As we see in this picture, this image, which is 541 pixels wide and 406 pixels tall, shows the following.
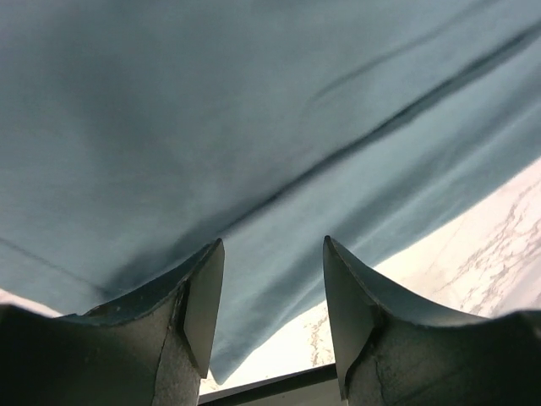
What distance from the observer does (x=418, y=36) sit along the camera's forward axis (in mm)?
156

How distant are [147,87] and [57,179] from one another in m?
0.052

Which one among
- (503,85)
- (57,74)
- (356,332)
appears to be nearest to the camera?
(356,332)

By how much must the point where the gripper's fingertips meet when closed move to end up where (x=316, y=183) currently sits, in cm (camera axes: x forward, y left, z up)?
(3.7, -2.5, 3.1)

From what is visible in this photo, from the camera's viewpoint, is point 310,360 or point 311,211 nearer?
point 311,211

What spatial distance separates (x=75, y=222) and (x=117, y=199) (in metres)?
0.021

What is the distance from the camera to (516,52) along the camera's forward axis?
0.185 meters

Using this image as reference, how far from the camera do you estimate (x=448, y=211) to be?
258mm

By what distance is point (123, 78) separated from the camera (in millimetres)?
119

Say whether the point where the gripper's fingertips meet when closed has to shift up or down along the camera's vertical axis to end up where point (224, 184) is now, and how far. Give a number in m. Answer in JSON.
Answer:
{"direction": "up", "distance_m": 0.028}

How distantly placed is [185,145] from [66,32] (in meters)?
0.056

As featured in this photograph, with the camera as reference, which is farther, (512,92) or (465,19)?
(512,92)

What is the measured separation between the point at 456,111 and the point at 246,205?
0.448ft

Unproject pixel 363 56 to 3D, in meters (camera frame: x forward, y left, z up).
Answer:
(0.150, -0.040, 0.068)

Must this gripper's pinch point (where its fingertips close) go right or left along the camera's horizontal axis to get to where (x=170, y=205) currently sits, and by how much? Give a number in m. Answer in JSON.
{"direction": "left", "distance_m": 0.049}

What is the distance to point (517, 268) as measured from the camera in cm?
40.0

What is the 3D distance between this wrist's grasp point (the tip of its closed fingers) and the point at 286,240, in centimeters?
5.7

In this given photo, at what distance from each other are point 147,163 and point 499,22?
0.188m

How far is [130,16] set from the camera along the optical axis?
0.358 feet

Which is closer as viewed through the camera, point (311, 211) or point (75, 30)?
point (75, 30)

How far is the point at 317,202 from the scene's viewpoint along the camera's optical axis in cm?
19.6

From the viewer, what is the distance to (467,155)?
0.224 metres

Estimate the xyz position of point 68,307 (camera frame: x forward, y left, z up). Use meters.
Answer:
(0.171, 0.108, -0.054)

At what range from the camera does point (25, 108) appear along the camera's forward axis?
11.3 centimetres

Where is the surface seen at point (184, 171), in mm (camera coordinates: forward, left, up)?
(151, 41, 15)

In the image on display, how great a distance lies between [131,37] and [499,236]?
1.161 ft

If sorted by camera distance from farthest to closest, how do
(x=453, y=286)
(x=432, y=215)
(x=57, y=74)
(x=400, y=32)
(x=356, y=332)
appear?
1. (x=453, y=286)
2. (x=432, y=215)
3. (x=400, y=32)
4. (x=57, y=74)
5. (x=356, y=332)
